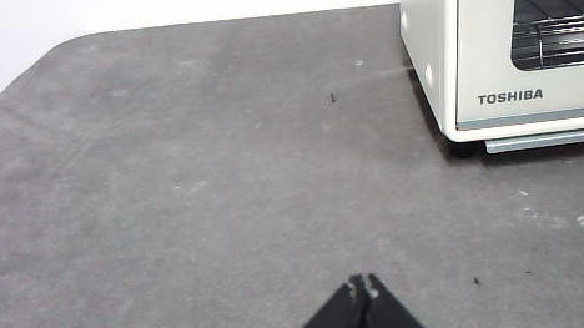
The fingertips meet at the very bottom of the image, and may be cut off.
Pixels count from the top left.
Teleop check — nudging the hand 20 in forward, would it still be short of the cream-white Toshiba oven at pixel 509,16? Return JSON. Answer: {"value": false}
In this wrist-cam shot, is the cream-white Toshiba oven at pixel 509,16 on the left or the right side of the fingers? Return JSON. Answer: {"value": "right"}
